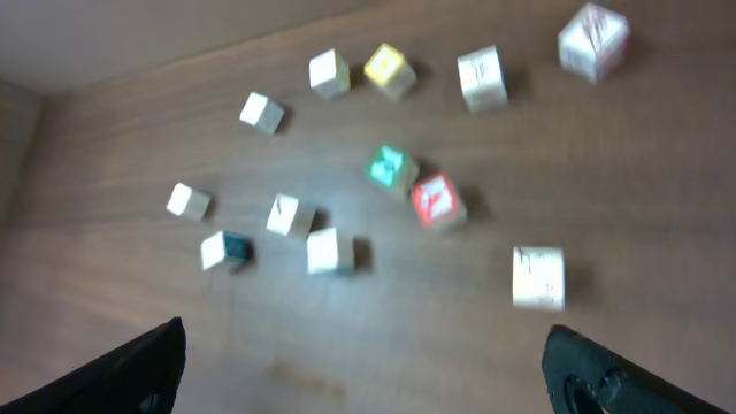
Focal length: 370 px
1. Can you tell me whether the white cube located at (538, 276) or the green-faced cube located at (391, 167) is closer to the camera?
The white cube.
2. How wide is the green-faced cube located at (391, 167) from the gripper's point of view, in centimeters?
4.1 cm.
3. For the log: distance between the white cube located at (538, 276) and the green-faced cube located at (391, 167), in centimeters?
13.4 cm.
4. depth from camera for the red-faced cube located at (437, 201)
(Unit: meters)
0.277 m.
